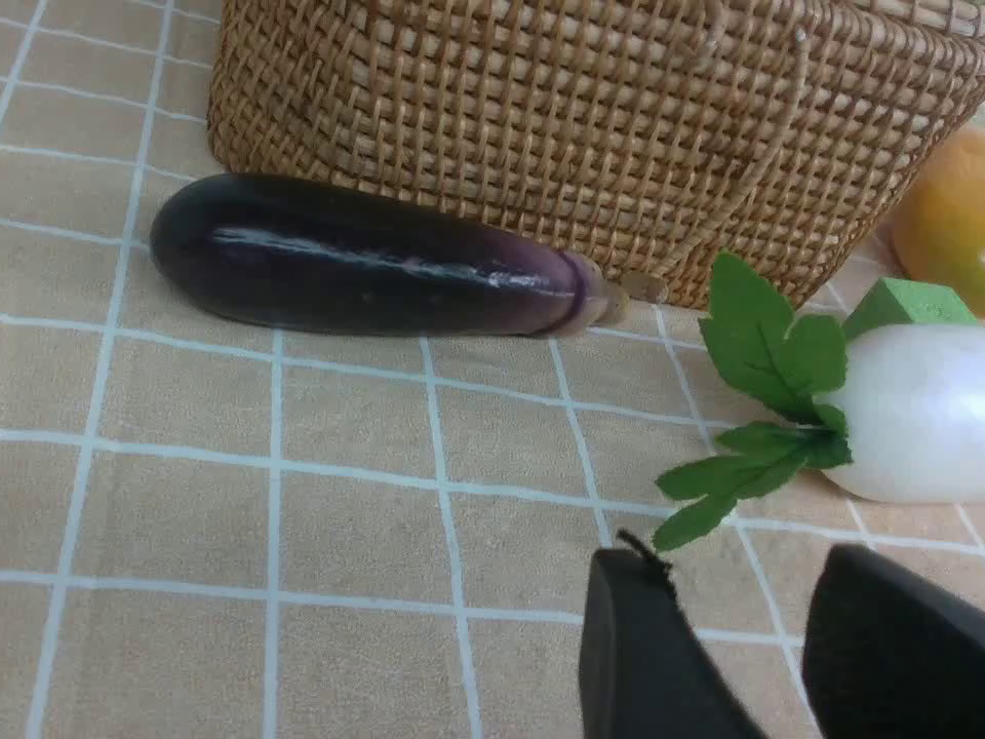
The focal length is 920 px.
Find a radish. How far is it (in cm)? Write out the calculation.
Position in the image: (934, 411)
Opposite edges: (924, 324), (924, 503)
Apparent size = 503 - 324 = 179 px
Real size ~ 5.5 cm
Depth = focal length * real size / apparent size = 920 * 5.5 / 179 = 28.3 cm
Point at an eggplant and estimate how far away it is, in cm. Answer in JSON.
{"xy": [369, 257], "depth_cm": 27.0}
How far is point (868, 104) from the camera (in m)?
0.29
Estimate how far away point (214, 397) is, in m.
0.26
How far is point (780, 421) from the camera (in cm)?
32.0
